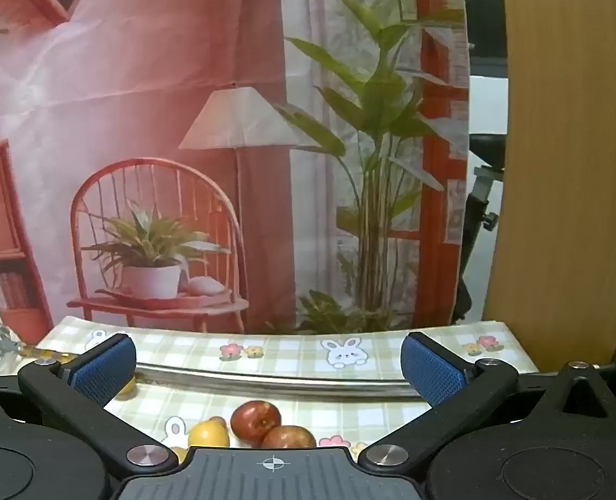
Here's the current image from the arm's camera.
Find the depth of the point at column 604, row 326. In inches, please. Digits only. 22.2
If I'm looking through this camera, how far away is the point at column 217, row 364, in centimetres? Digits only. 66.7
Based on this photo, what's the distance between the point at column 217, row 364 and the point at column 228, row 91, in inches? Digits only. 20.2
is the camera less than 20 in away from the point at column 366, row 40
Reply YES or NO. NO
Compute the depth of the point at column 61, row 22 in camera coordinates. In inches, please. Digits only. 25.8
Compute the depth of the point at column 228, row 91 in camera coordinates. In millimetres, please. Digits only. 747
